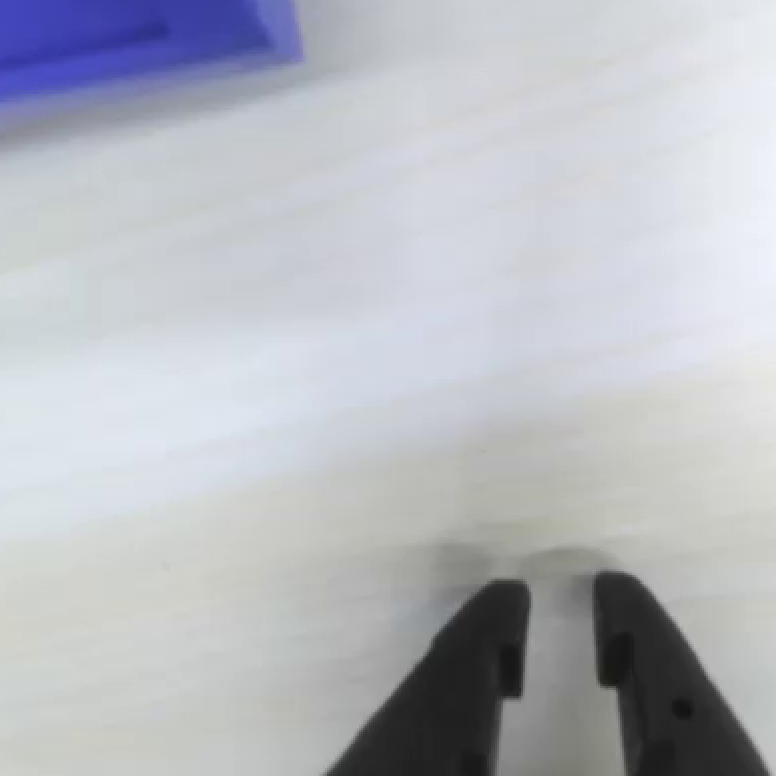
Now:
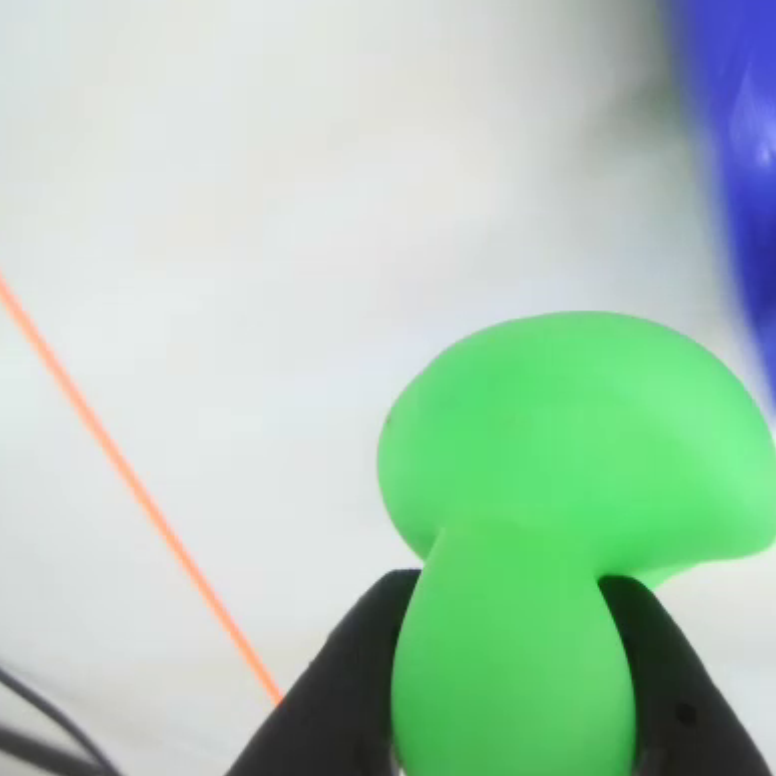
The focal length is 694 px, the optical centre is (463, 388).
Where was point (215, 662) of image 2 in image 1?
out of view
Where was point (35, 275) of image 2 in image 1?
out of view
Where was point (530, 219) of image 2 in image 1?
out of view
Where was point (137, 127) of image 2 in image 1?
out of view
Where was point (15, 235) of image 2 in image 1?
out of view
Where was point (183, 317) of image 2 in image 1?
out of view
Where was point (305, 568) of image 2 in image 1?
out of view
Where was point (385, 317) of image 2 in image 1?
out of view
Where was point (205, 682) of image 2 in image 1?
out of view
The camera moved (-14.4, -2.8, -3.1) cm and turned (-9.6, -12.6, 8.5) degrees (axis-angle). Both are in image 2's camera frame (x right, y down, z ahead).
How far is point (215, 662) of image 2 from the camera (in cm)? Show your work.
Match in image 1: out of view, so can't triangulate
Depth by eye: about 30.7 cm
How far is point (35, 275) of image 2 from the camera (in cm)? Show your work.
Match in image 1: out of view, so can't triangulate
Depth by eye: about 27.7 cm
